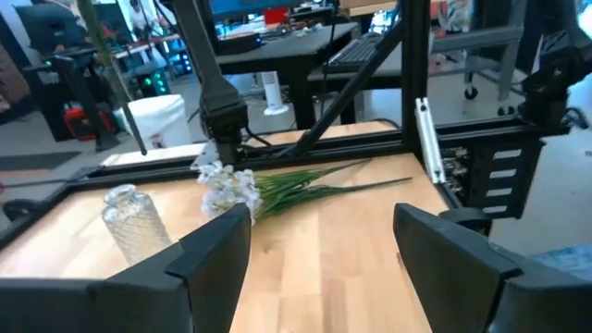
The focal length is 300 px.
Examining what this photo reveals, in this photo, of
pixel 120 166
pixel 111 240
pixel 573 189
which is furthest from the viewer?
pixel 573 189

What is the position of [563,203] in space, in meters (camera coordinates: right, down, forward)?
(1.412, 0.179, 1.577)

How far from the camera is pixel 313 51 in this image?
0.955 meters

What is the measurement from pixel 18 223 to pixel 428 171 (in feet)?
2.434

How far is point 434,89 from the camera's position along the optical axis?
10.636 feet

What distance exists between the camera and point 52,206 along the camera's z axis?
1.981 feet

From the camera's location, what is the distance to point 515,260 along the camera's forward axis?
0.064 metres

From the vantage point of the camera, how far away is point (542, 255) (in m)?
0.556

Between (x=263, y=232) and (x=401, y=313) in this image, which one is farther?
(x=263, y=232)

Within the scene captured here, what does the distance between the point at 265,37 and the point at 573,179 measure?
6.266 ft

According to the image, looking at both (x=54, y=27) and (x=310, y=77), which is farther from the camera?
(x=54, y=27)

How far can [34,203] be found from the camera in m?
0.586

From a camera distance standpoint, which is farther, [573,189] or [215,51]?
[573,189]

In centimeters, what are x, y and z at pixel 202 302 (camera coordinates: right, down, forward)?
(-2.1, 2.9, 6.6)

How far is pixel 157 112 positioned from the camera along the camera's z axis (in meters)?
2.158

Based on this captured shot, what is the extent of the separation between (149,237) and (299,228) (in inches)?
7.83

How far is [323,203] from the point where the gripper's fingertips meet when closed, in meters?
0.378

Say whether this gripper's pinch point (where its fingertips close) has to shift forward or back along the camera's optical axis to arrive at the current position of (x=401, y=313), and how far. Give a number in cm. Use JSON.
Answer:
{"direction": "forward", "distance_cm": 19.2}

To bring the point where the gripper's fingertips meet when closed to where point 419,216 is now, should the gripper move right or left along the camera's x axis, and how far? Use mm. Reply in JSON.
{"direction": "right", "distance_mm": 27}

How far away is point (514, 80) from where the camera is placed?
9.565ft

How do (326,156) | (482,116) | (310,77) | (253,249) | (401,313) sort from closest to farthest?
1. (401,313)
2. (253,249)
3. (326,156)
4. (310,77)
5. (482,116)

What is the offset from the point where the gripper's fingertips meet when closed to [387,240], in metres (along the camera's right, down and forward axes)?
(0.106, 0.074, 0.283)

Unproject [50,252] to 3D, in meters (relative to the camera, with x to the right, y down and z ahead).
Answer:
(-0.405, 0.135, 0.484)

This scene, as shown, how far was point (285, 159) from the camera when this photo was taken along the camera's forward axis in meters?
0.605

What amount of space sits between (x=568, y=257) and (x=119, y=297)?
72.3cm

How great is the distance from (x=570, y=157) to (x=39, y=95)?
17.074 ft

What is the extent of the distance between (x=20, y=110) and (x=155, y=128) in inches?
172.01
